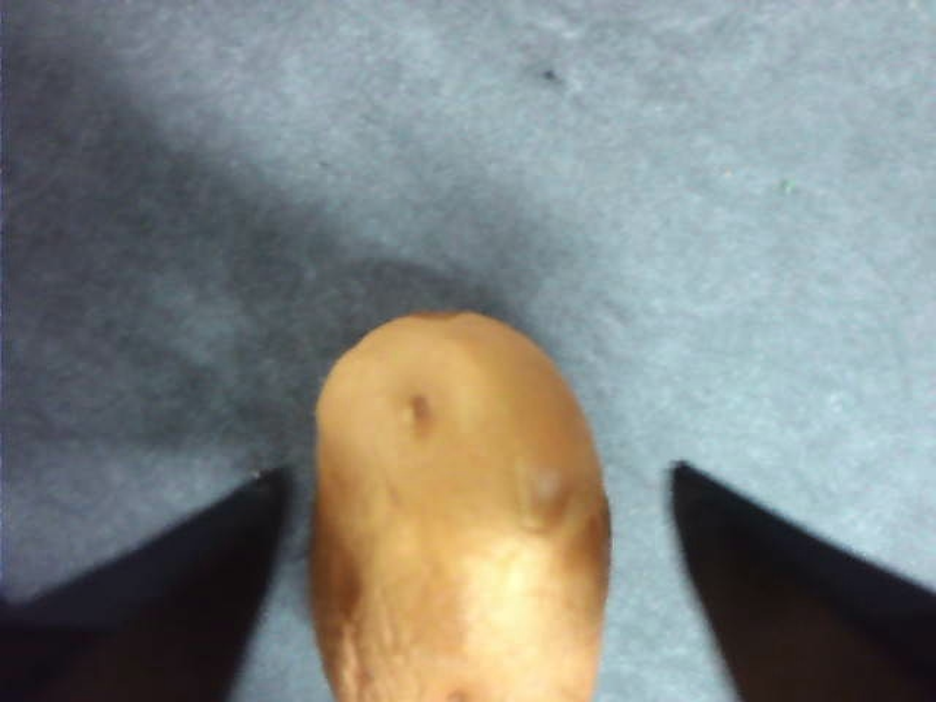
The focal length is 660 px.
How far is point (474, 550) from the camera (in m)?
0.106
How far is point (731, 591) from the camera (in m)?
0.108
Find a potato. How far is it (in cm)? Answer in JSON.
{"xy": [461, 512], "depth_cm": 10.6}
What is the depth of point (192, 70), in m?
0.140
